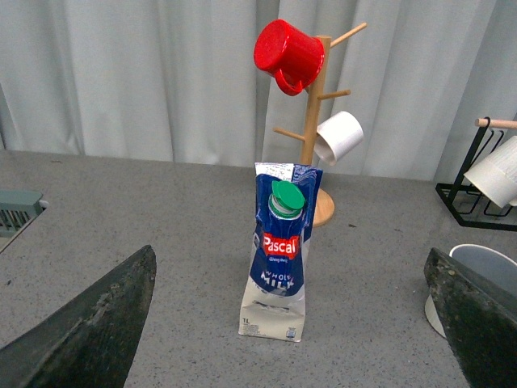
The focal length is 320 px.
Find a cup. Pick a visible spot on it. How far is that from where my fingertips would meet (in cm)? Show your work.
Where the fingertips would meet: at (291, 257), depth ≈ 10.2 cm
Cup: at (340, 133), depth ≈ 51.3 cm
Forward = object depth - fingertip depth = 51.3 - 10.2 = 41.1 cm
Right of the fingertips ≈ 12.0 cm
Down from the fingertips ≈ -12.3 cm
Straight-line distance = √(forward² + right² + down²) = √(41.1² + 12.0² + (-12.3)²) = 44.5 cm
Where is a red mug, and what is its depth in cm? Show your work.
Pixel: (286, 52)
Edges: (256, 41), (317, 74)
Span in pixels = √((317 - 256)² + (74 - 41)²) = 69 px
Real span ≈ 9.1 cm
Distance from the camera = focal length × real span / span in pixels = 320 × 9.1 / 69 = 42.2 cm
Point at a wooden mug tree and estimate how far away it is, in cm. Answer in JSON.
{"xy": [325, 208], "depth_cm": 58.5}
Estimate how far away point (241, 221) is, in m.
0.557
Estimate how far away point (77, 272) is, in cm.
44.1
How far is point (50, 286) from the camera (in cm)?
41.9
